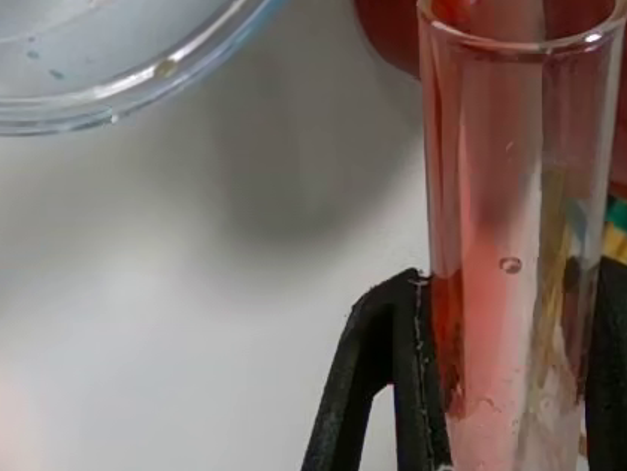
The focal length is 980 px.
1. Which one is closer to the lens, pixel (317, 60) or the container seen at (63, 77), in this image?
The container seen at (63, 77) is in front.
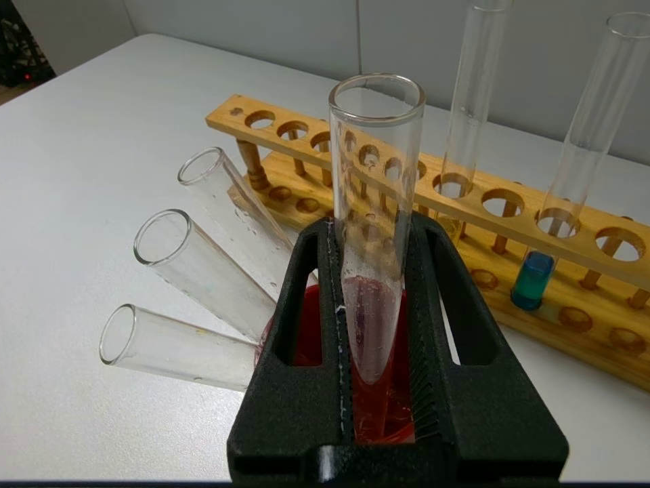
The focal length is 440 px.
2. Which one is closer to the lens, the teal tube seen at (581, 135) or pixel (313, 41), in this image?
The teal tube seen at (581, 135) is in front.
